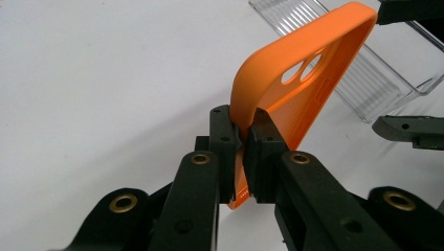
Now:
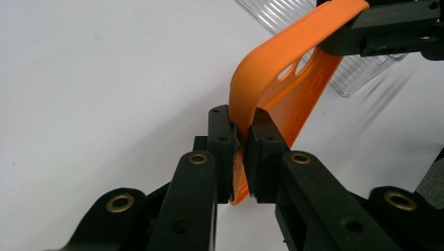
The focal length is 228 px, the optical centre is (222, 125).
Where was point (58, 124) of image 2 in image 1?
[107, 124]
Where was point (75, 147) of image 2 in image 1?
[122, 147]
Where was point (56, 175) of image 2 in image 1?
[103, 170]
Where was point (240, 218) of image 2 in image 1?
[268, 226]
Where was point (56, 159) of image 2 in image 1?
[104, 156]
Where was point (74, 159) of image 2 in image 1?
[121, 157]
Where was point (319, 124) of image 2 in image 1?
[343, 146]
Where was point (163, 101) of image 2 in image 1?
[202, 112]
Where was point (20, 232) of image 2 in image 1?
[71, 220]
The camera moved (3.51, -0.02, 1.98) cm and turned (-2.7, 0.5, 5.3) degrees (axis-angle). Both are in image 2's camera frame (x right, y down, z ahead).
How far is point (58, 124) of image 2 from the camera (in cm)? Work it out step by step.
Same point in image 1: (107, 124)
Lens distortion: small
With the camera's turn undone = (107, 124) rotated by (2.7, -0.5, -5.3) degrees = (104, 124)
Parallax in x = 104 − 58 = 46 px
Pixels from centre = 104 − 222 = -118 px
Depth = (focal length × move right − pixels from centre × move ahead) ÷ parallax = (228 × 3.51 − (-118) × 1.98) ÷ 46 = (800.28 − (-233.64)) ÷ 46 = 1033.92 ÷ 46 = 22.5 cm
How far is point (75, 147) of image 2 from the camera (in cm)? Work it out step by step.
Same point in image 1: (122, 147)
Lens distortion: small
With the camera's turn undone = (122, 147) rotated by (2.7, -0.5, -5.3) degrees = (122, 145)
Parallax in x = 122 − 75 = 47 px
Pixels from centre = 122 − 222 = -100 px
Depth = (focal length × move right − pixels from centre × move ahead) ÷ parallax = (228 × 3.51 − (-100) × 1.98) ÷ 47 = (800.28 − (-198)) ÷ 47 = 998.28 ÷ 47 = 21.2 cm
